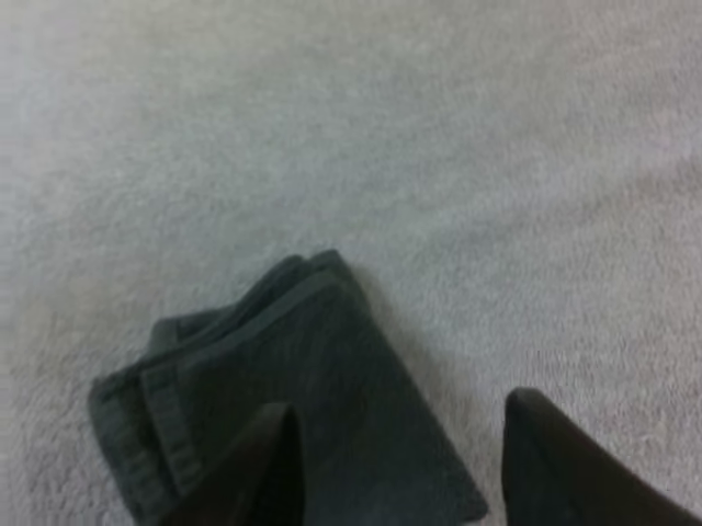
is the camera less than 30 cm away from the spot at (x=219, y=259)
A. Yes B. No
B
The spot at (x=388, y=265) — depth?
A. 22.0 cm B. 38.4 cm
B
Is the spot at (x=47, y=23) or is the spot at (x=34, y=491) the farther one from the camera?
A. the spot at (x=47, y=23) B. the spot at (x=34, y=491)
A
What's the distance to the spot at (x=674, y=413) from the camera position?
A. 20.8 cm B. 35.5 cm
B
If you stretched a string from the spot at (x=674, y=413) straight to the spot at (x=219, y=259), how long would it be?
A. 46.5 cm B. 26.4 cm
B
